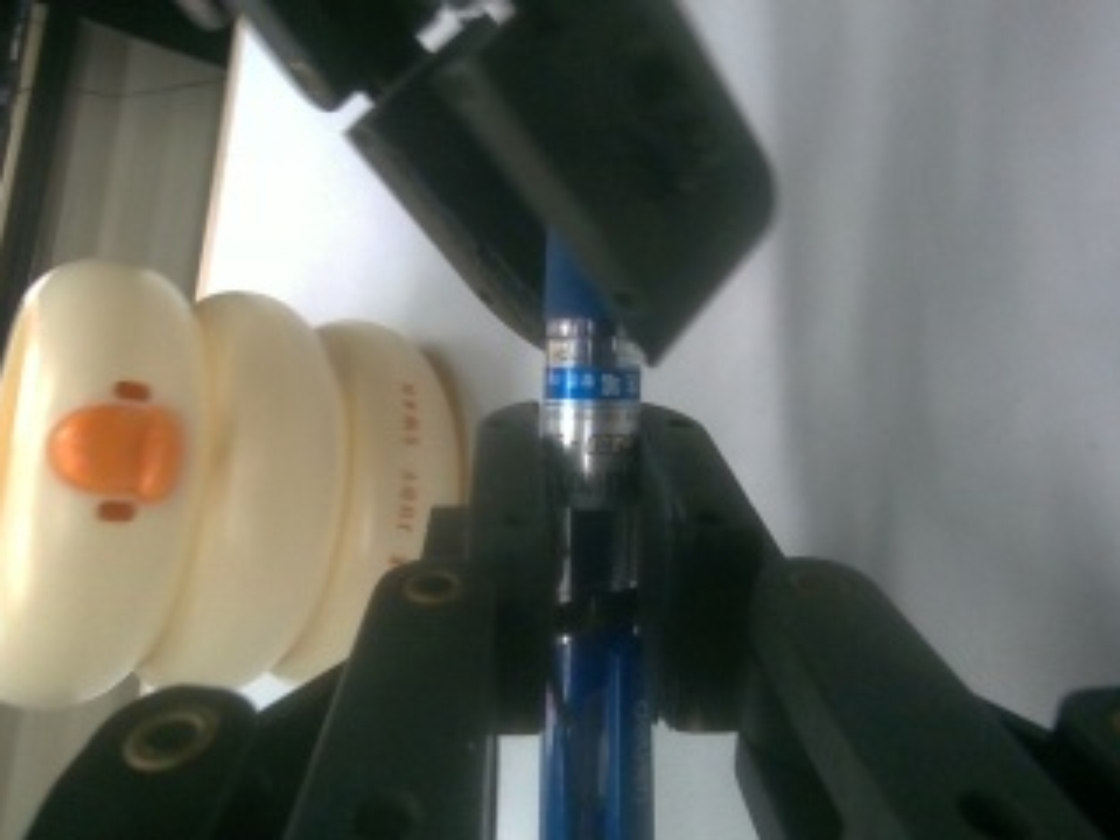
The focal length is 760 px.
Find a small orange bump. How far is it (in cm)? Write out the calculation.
Pixel: (117, 442)
Edge pixels: (111, 496), (120, 405)
Size in pixels = sqrt((120 - 111)^2 + (496 - 405)^2) = 91 px
True size ≈ 1.7 cm
Depth = focal length * true size / size in pixels = 760 * 1.7 / 91 = 14.2 cm
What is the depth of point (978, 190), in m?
0.11
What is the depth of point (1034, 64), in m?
0.11
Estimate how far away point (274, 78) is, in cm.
38.7
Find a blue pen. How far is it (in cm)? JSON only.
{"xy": [596, 736], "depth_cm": 8.2}
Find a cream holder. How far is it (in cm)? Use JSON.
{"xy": [218, 467], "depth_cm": 15.6}
